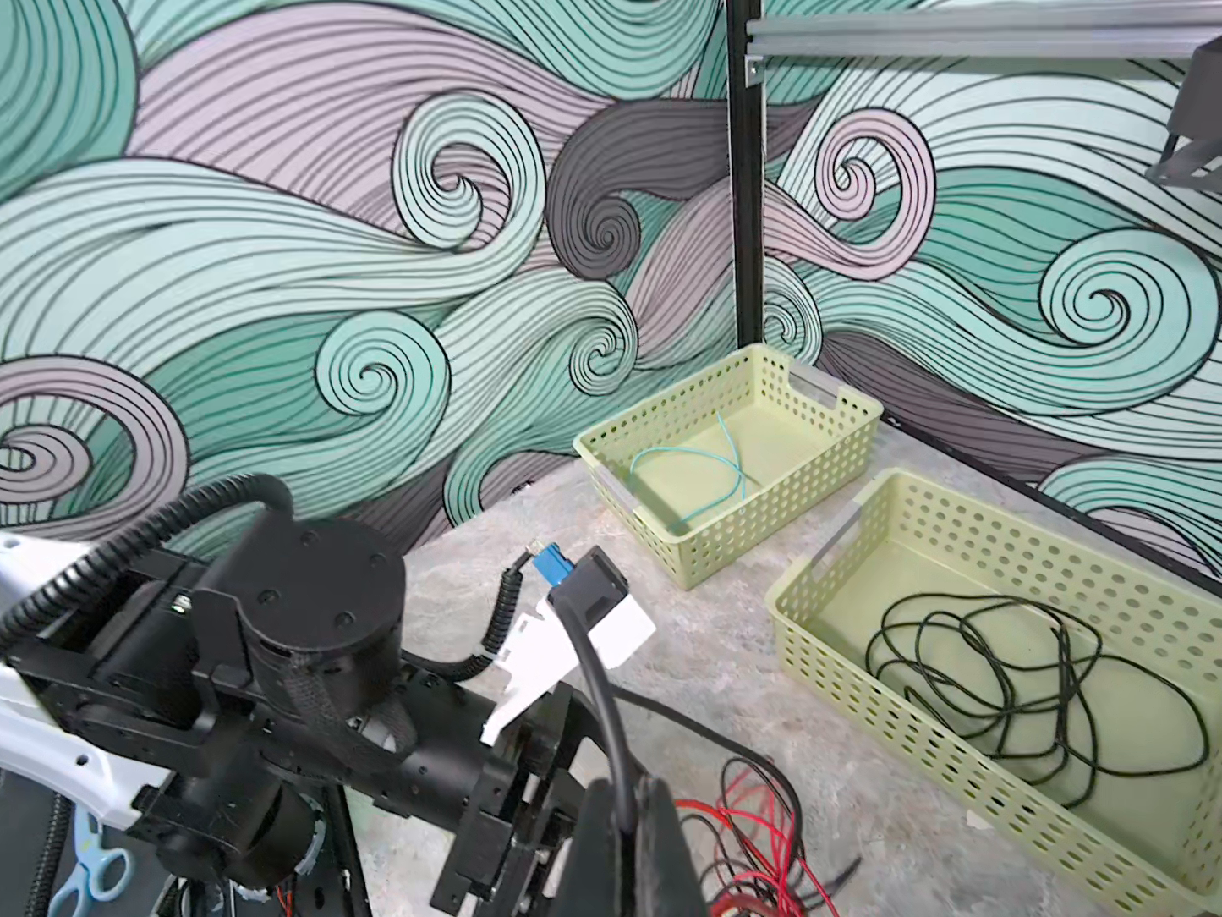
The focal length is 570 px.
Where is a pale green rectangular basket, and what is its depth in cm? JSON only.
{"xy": [901, 534], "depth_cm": 58.3}
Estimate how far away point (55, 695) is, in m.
0.232
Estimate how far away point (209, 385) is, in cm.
54.3
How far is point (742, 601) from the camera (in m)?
0.573
